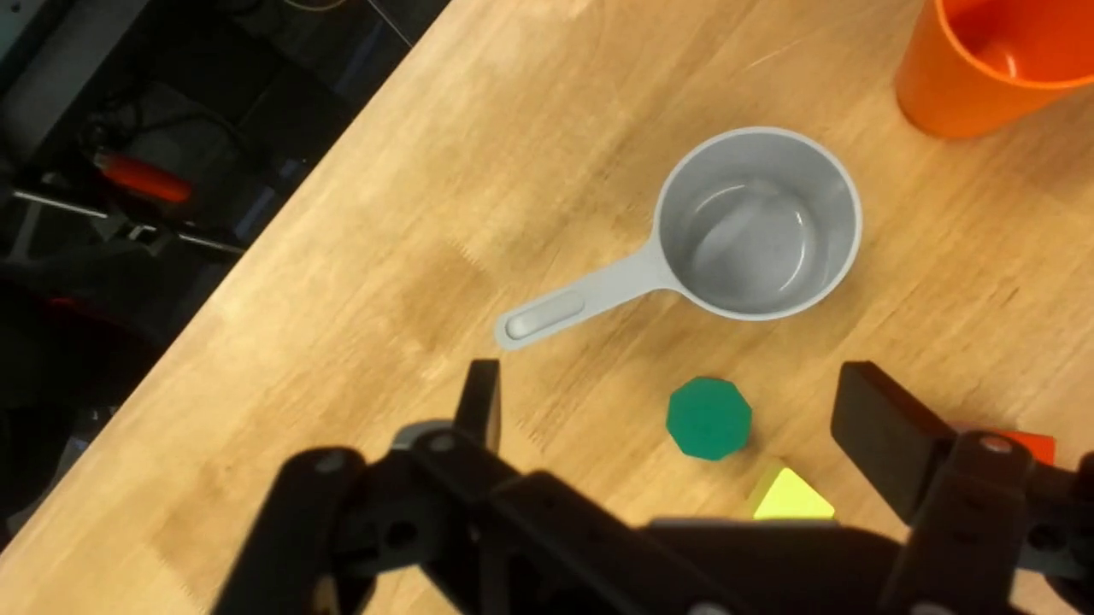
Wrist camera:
Q1. Would you mind estimating how wide the green block near (708,421) is? Give it in centimeters.
A1. 4 cm

Q2. Distance of the orange cup from the lens? Give it in centimeters.
A2. 31 cm

